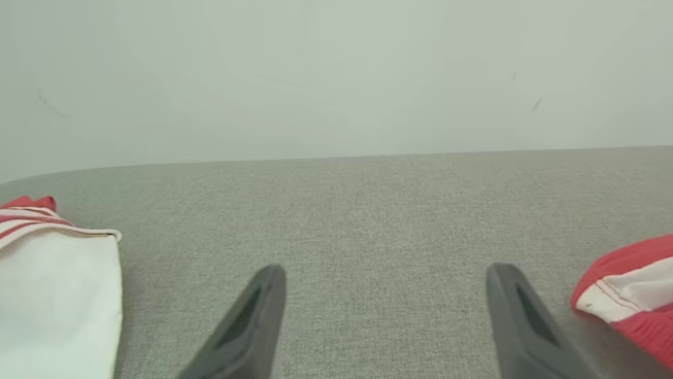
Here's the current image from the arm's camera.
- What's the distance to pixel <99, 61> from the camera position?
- Somewhere near 63 centimetres.
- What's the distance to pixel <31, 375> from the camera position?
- I'd say 23 centimetres.
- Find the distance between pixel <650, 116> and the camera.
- 64 centimetres.
